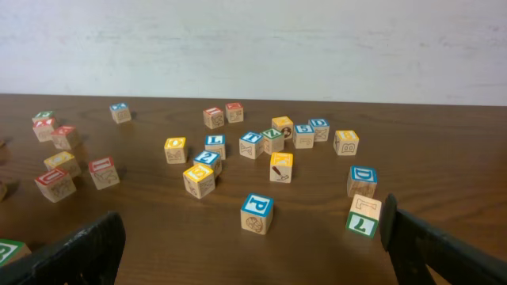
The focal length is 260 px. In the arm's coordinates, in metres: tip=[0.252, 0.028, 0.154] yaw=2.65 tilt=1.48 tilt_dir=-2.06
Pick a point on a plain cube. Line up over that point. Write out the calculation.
Plain cube: at (361, 182)
Where the gripper would land: below the picture
Offset right in the picture ≈ 0.132 m
Offset up in the picture ≈ 0.188 m
Picture right, in the arm's axes = (cos(yaw), sin(yaw)) = (cos(2.65), sin(2.65)) = (-0.882, 0.472)
Picture up, in the arm's axes = (-sin(yaw), cos(yaw)) = (-0.472, -0.882)
Move = offset right × picture right + offset up × picture up = 0.132 × (-0.882, 0.472) + 0.188 × (-0.472, -0.882) = (-0.205, -0.104) m
Goal = tip + move = (0.252, 0.028) + (-0.205, -0.104) = (0.047, -0.076) m
Distance to move = √((-0.205)² + (-0.104)²) = 0.230 m
Lined up before moving (within 0.02 m)? 0.230 ≥ 0.02, so no
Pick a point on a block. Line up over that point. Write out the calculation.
Block: at (257, 206)
Where the gripper would land: below the picture
Offset right in the picture ≈ 0.002 m
Offset up in the picture ≈ 0.147 m
Picture right, in the arm's axes = (cos(yaw), sin(yaw)) = (cos(2.65), sin(2.65)) = (-0.882, 0.472)
Picture up, in the arm's axes = (-sin(yaw), cos(yaw)) = (-0.472, -0.882)
Move = offset right × picture right + offset up × picture up = 0.002 × (-0.882, 0.472) + 0.147 × (-0.472, -0.882) = (-0.071, -0.129) m
Goal = tip + move = (0.252, 0.028) + (-0.071, -0.129) = (0.181, -0.101) m
Distance to move = √((-0.071)² + (-0.129)²) = 0.147 m
Lined up before moving (within 0.02 m)? 0.147 ≥ 0.02, so no
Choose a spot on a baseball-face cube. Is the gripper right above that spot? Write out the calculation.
Baseball-face cube: at (198, 175)
Where the gripper would land: below the picture
Offset right in the picture ≈ -0.074 m
Offset up in the picture ≈ 0.202 m
Picture right, in the arm's axes = (cos(yaw), sin(yaw)) = (cos(2.65), sin(2.65)) = (-0.882, 0.472)
Picture up, in the arm's axes = (-sin(yaw), cos(yaw)) = (-0.472, -0.882)
Move = offset right × picture right + offset up × picture up = -0.074 × (-0.882, 0.472) + 0.202 × (-0.472, -0.882) = (-0.030, -0.213) m
Goal = tip + move = (0.252, 0.028) + (-0.030, -0.213) = (0.222, -0.185) m
Distance to move = √((-0.030)² + (-0.213)²) = 0.215 m
Lined up (within 0.02 m)? 0.215 ≥ 0.02, so no
